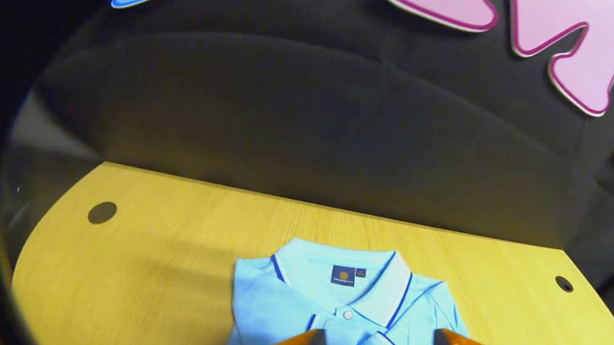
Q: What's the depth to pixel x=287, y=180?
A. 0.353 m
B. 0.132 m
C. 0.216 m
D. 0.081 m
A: A
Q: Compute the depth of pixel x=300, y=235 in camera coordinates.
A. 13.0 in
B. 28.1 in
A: A
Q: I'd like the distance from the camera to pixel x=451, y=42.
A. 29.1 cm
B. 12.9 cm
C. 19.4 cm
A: C
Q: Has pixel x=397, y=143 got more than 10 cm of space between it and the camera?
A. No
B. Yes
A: B
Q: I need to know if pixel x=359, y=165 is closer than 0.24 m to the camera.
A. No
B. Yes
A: A
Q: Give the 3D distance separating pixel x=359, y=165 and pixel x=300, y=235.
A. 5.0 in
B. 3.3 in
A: A
